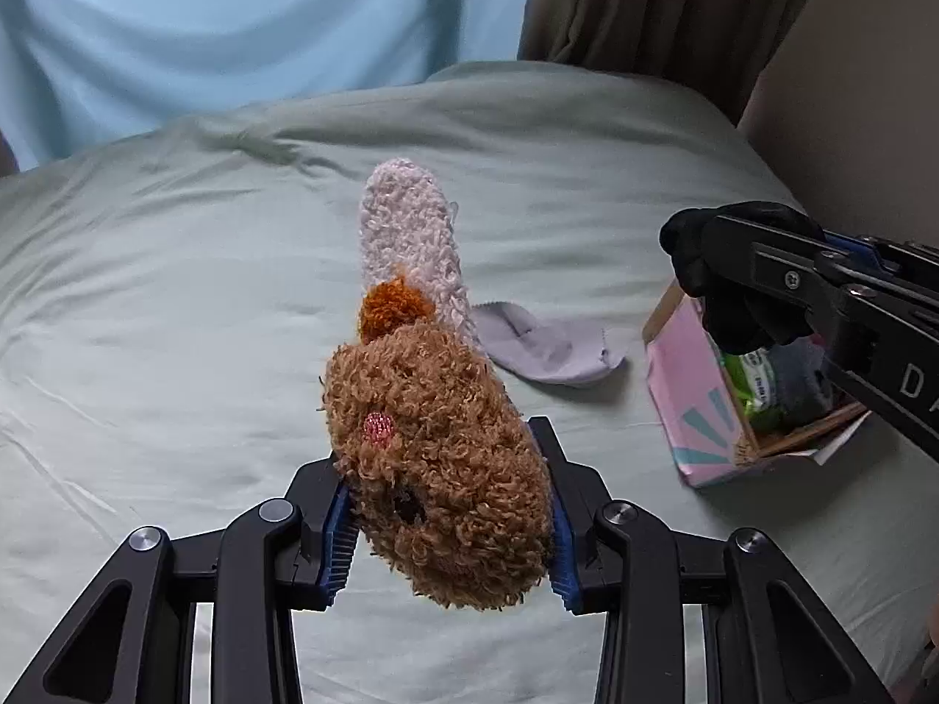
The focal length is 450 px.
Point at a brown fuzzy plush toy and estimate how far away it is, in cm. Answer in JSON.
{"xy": [443, 468], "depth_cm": 7.6}
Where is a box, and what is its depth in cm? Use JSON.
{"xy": [712, 438], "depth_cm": 30.5}
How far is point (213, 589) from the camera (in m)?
0.062
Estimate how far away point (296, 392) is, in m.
0.373
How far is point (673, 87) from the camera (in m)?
0.666
